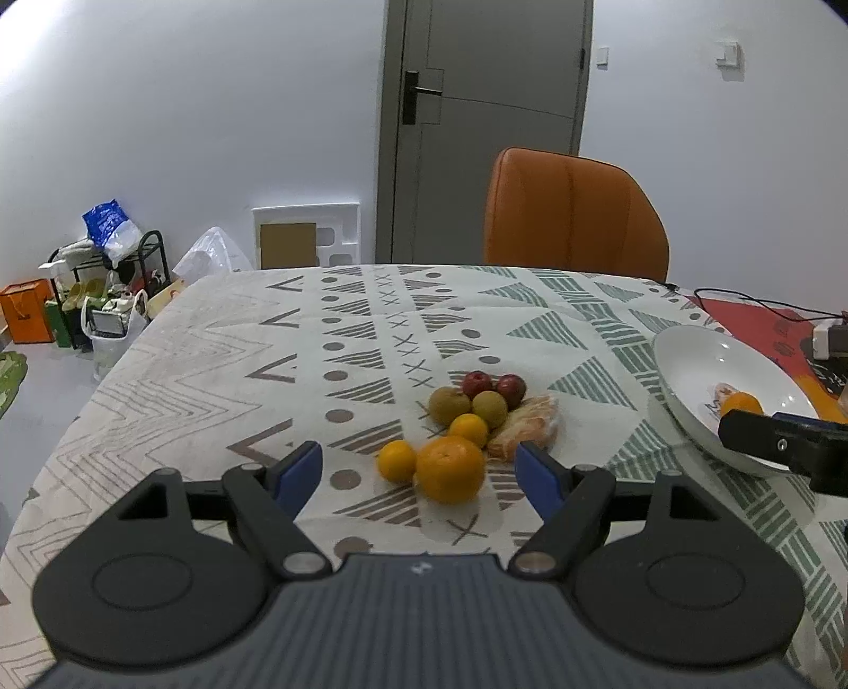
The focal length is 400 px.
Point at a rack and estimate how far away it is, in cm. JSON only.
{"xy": [151, 243], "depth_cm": 144.7}
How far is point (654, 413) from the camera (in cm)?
28.7
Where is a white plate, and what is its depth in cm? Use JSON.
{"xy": [696, 357], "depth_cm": 33.3}
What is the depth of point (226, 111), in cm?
125.6
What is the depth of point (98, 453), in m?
0.203
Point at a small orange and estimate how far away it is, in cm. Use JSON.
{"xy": [469, 426], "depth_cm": 24.2}
